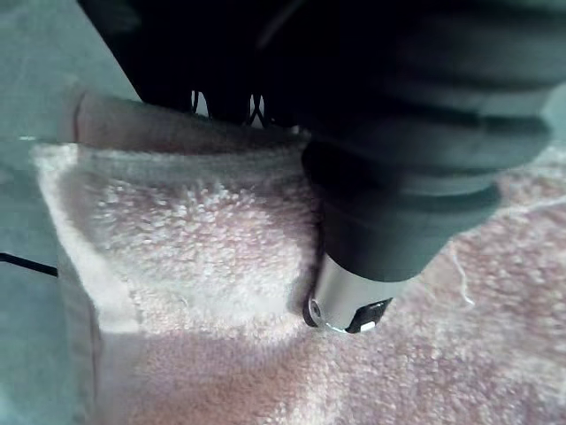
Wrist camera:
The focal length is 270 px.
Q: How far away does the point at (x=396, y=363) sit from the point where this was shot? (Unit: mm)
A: The depth is 105mm.
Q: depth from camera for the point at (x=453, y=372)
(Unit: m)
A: It's 0.107m away.
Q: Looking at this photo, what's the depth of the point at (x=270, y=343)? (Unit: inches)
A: Its depth is about 4.1in.
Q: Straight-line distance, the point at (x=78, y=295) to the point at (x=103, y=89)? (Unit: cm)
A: Just about 7.6cm.
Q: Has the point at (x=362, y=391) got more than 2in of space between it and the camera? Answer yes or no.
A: Yes.
